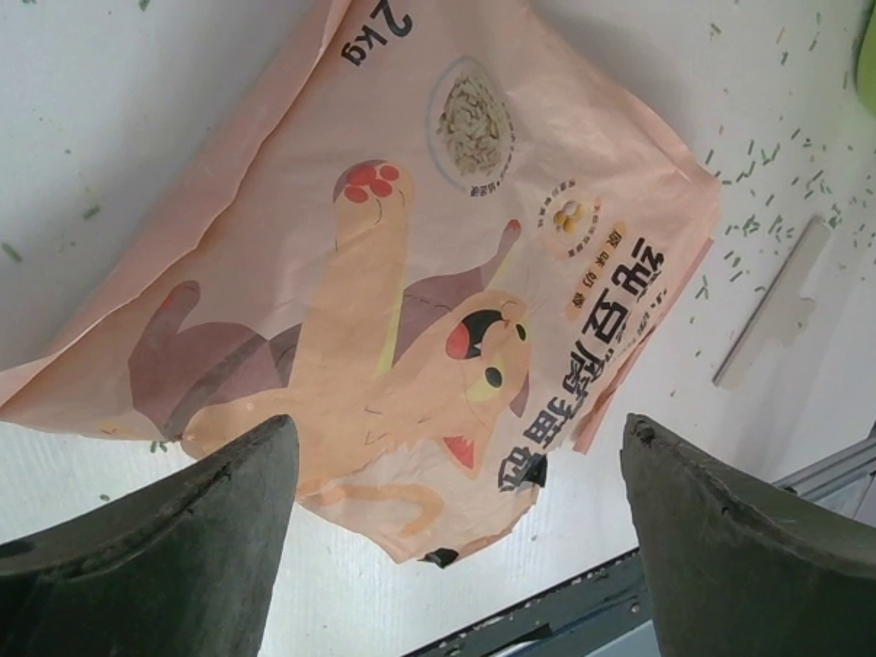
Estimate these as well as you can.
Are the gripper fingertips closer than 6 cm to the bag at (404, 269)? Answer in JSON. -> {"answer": false}
